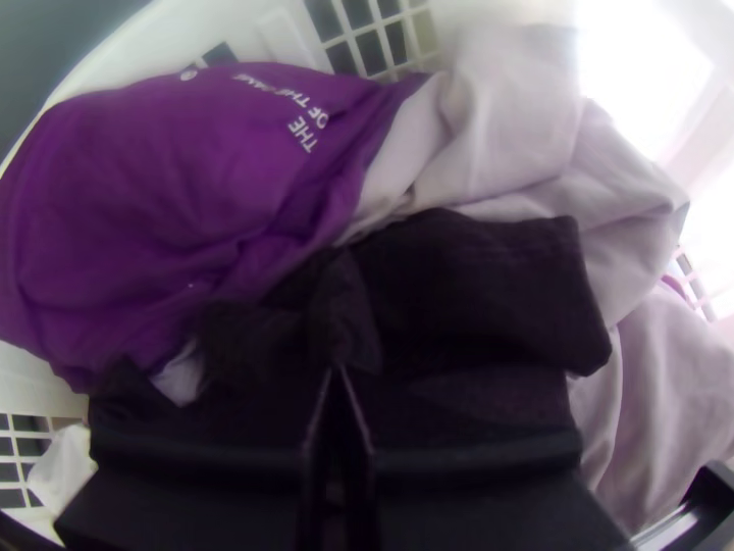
est. distance point (75, 287) to point (189, 305) (m): 0.057
point (579, 165) ↔ point (199, 97) distance (m): 0.186
point (189, 305) vs point (446, 15) nearer: point (189, 305)
d(point (446, 15), point (470, 133)) (m): 0.117
point (470, 133) distance from lens (m): 0.146
